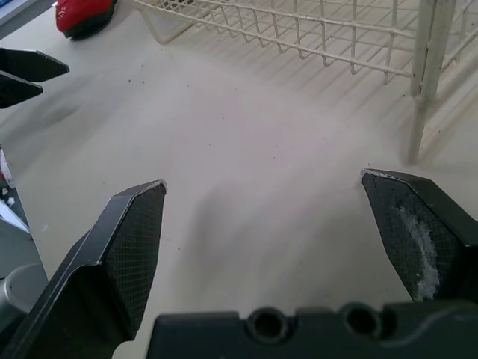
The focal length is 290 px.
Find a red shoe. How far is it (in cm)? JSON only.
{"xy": [78, 16], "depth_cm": 35.3}
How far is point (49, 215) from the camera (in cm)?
17.2
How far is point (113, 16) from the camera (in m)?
0.374
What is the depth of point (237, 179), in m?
0.138
